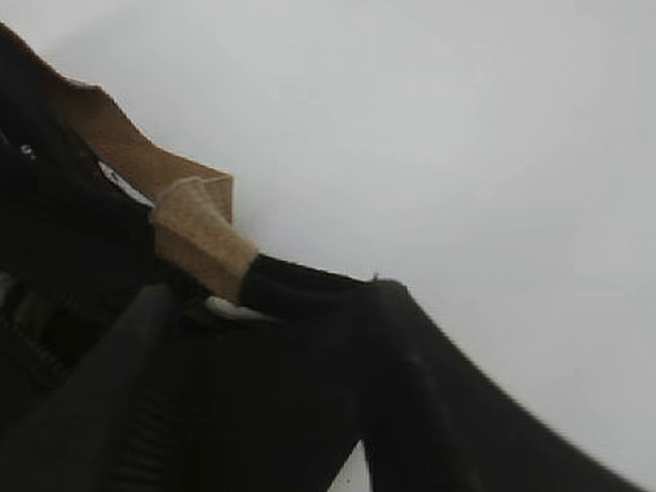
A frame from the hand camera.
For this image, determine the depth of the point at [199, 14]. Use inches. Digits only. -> 15.0
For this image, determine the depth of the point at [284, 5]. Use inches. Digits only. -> 15.3
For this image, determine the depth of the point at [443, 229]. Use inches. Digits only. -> 14.1
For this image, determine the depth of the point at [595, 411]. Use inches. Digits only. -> 13.4
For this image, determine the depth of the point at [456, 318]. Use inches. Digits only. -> 13.6
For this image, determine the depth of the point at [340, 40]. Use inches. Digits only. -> 15.2
